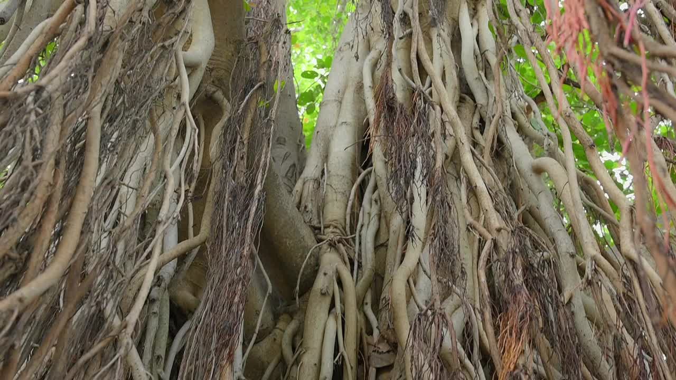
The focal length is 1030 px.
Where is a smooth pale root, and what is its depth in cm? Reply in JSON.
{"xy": [326, 124], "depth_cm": 468.6}
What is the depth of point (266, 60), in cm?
408.9
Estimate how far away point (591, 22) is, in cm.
241.8
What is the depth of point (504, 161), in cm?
423.6
